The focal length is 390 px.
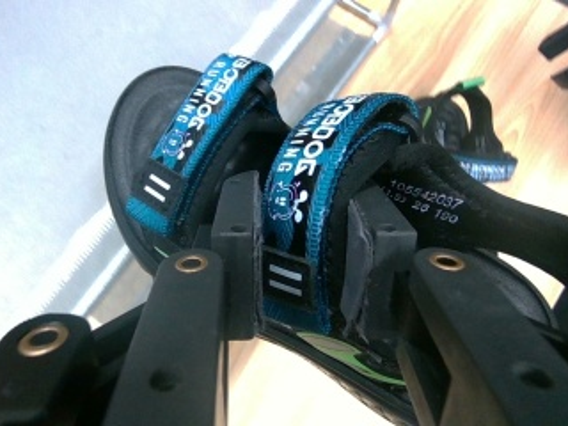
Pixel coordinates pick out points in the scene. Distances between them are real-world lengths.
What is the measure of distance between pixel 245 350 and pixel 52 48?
29.0cm

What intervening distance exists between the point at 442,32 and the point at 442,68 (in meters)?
0.048

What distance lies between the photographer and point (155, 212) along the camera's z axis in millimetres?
116

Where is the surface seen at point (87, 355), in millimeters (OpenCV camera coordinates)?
(-32, 23, 62)

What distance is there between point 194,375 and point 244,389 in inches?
13.28

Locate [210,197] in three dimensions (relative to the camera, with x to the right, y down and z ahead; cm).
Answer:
(-2.3, -0.5, 12.2)

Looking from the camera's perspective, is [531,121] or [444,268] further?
[531,121]

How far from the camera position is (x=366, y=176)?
10.7 centimetres

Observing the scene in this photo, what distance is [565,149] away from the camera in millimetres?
425

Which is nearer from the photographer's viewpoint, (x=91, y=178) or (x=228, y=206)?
(x=228, y=206)

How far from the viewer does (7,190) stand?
208 mm

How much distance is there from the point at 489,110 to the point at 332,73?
0.168 meters

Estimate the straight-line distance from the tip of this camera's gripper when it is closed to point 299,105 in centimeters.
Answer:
34.0

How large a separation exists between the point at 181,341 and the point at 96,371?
1.9 cm

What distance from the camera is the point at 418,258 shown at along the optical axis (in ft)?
0.261

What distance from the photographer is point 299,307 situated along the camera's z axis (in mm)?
98

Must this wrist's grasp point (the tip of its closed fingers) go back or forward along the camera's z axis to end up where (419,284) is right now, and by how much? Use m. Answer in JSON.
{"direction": "back", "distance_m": 0.034}

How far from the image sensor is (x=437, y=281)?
0.072m

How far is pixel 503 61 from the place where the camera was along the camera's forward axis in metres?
0.449

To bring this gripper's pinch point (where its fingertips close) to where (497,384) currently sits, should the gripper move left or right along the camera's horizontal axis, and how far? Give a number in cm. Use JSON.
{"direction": "right", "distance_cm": 2.7}

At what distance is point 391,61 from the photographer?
0.446 metres

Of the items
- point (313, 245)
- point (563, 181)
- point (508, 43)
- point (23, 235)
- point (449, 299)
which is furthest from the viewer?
point (508, 43)

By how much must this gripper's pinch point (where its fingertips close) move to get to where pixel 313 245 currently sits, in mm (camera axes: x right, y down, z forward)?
(6, 13, -13)

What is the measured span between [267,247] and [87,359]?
0.158 feet

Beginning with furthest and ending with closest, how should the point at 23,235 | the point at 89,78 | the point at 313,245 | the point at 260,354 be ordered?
the point at 260,354 → the point at 89,78 → the point at 23,235 → the point at 313,245

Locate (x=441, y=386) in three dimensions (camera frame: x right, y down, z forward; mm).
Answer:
(28, 31, 70)

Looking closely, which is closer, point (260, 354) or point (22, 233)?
point (22, 233)
